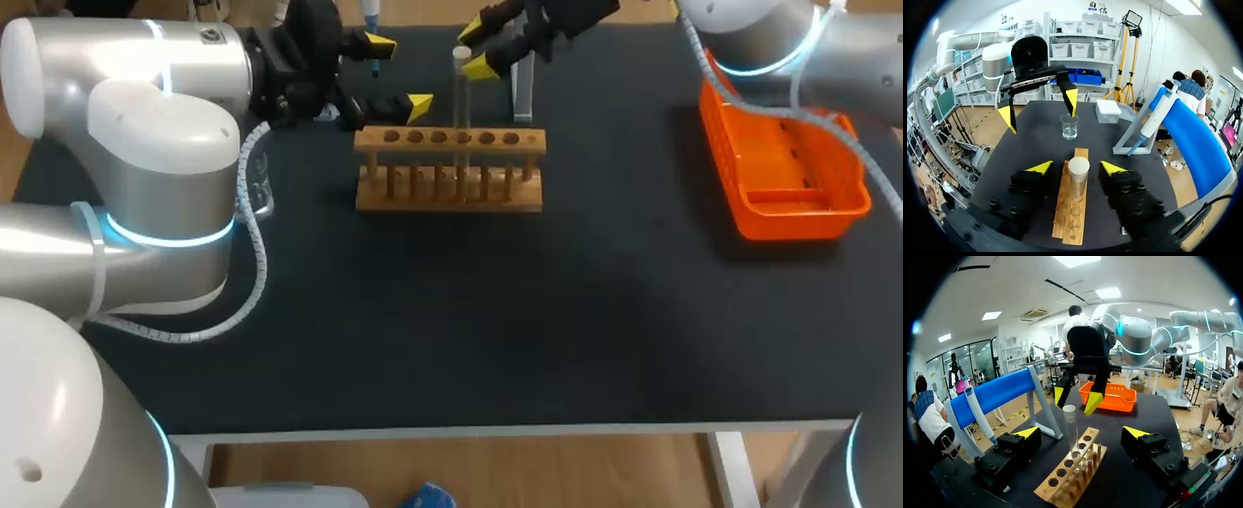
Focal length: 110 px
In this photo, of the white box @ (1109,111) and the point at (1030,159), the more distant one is the white box @ (1109,111).
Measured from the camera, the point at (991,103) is 207 cm away.
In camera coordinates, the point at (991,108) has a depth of 208 cm.
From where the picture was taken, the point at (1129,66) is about 188 cm away.
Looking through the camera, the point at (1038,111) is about 59 cm away.
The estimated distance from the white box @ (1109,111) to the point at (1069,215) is 44 cm.
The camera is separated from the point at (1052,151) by 38 cm.
